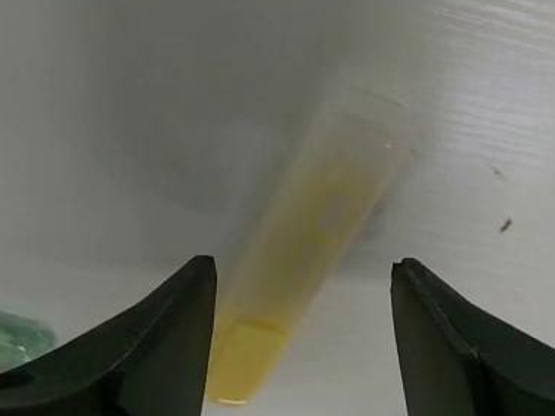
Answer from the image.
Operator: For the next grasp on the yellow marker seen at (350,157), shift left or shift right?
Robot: right
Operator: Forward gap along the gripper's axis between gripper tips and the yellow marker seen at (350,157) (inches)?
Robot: 0.8 inches
